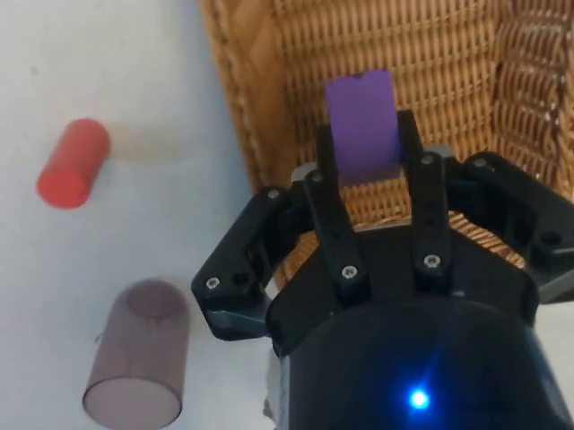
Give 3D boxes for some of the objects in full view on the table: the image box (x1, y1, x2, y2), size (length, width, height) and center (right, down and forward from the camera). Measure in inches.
- red cylinder: [37, 118, 110, 209]; [1.1, 1.1, 2.5]; [-5.1, -1.4, 13.6] in

